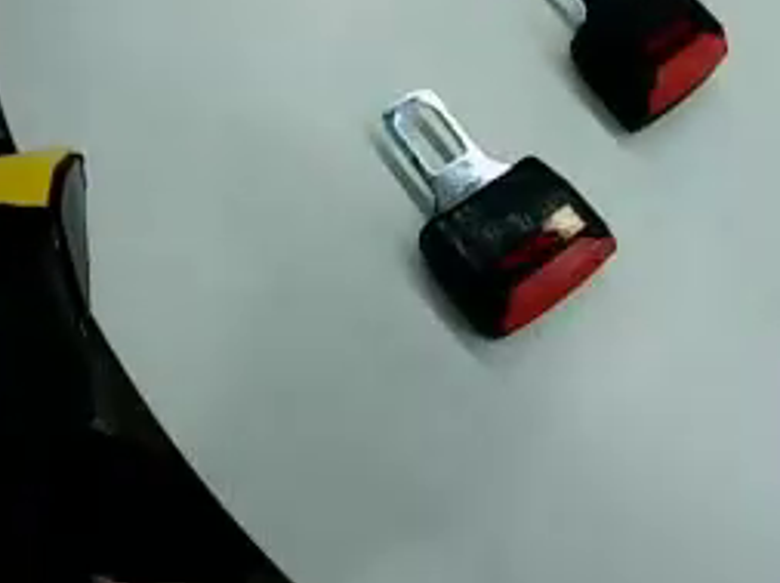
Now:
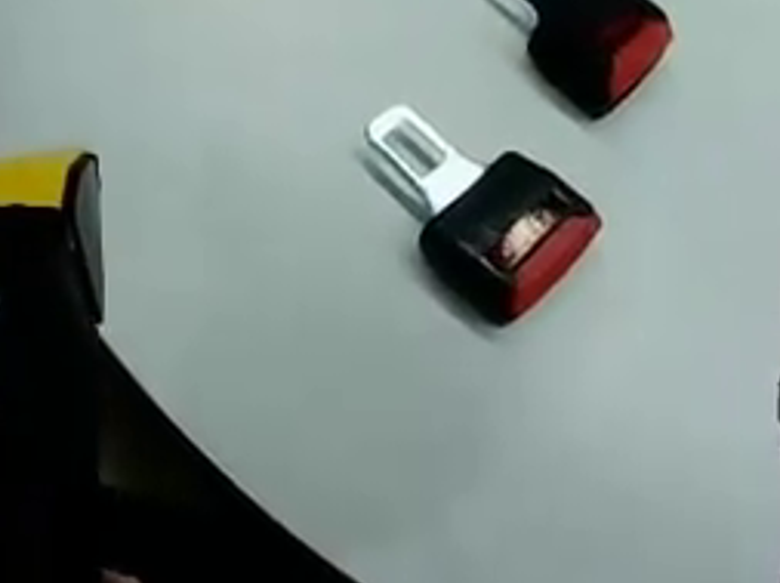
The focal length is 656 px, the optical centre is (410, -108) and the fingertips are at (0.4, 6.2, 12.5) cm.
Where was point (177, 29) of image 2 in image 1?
out of view
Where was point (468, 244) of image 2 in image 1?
[469, 251]
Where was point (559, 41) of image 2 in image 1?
[604, 43]
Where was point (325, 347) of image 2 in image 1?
[313, 338]
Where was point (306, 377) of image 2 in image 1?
[290, 369]
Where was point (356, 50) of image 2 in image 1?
[393, 25]
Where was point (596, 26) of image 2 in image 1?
[645, 32]
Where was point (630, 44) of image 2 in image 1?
[679, 56]
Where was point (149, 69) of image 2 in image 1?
[176, 22]
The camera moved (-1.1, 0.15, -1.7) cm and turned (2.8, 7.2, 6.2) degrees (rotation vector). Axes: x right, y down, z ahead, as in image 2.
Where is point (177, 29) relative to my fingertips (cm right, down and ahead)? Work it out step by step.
Same point in image 1: out of view, so can't triangulate
Depth by eye ≈ 27.9 cm
Right of the camera ≈ -10.6 cm
Down from the camera ≈ 6.2 cm
Offset = (right, down, depth) - fingertips = (-10.6, 6.2, 27.9) - (0.4, 6.2, 12.5) = (-11.0, 0.0, 15.4) cm
Between the fingers? no
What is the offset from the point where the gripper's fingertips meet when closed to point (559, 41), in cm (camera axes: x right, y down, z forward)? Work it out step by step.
Same point in image 1: (604, 43)
Lens distortion: too large to triangulate
Depth by eye ≈ 27.0 cm
Right of the camera ≈ 6.4 cm
Down from the camera ≈ 6.4 cm
Offset = (right, down, depth) - fingertips = (6.4, 6.4, 27.0) - (0.4, 6.2, 12.5) = (6.0, 0.2, 14.5) cm
Between the fingers? no
